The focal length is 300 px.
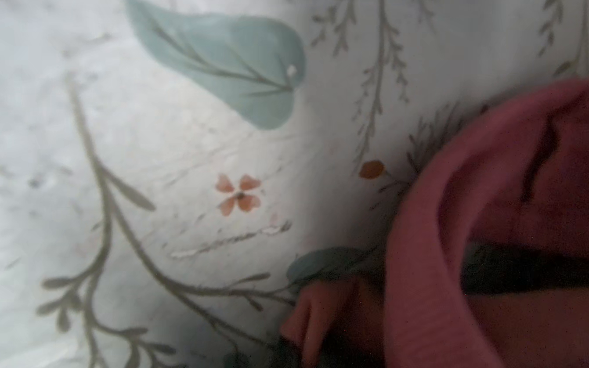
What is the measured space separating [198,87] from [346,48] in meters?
0.033

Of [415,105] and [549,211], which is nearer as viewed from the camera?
[415,105]

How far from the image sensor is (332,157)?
0.075m

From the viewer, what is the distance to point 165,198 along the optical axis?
62 millimetres

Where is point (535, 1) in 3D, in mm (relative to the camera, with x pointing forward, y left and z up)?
(82, -71, 50)

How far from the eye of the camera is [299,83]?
0.208 feet

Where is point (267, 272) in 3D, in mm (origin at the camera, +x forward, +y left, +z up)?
(82, 7, -23)

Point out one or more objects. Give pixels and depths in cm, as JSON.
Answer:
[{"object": "rose-red shirt", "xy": [586, 174], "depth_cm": 9.5}, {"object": "cloth", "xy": [312, 320], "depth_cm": 8.1}]

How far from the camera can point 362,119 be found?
7.4 centimetres

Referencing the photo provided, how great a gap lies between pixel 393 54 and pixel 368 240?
5.2 centimetres

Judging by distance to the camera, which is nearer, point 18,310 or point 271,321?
point 18,310

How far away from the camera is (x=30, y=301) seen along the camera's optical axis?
0.060 meters

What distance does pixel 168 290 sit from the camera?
71mm

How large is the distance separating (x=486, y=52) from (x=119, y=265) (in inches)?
4.21

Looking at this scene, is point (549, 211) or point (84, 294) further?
point (549, 211)

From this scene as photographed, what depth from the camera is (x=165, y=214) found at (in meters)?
0.064

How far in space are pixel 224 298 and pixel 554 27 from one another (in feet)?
0.419

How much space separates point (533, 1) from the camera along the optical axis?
0.269 feet
